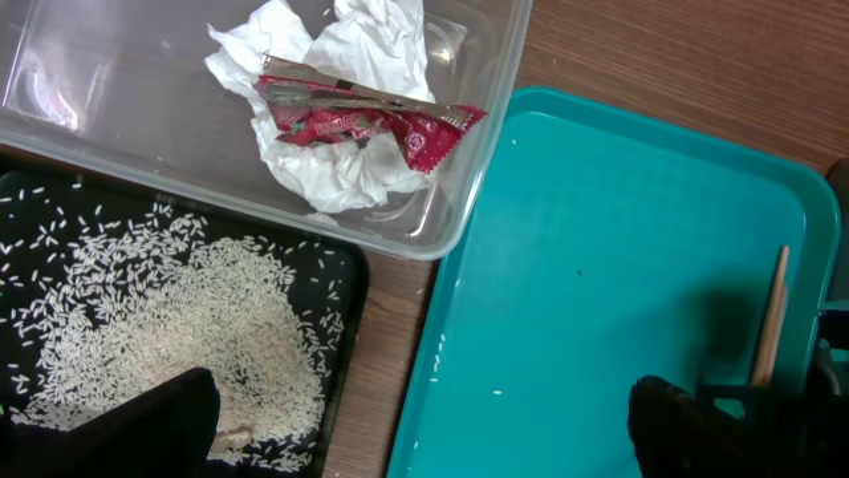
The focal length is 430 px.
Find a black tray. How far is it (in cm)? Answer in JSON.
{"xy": [125, 198], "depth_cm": 29.4}
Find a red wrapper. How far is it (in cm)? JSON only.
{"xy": [328, 110], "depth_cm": 25.2}
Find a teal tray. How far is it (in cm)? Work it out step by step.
Position in the image: (602, 290)
Endpoints: (439, 275), (804, 371)
Apparent span = √((804 − 439)² + (371 − 275)²) = 377 px
True span ≈ 30.2 cm
Distance = focal length × true span ÷ apparent span = 430 × 30.2 ÷ 377 = 34.4 cm
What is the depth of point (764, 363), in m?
0.344
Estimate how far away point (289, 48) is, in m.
0.273
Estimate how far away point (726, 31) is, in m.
0.347
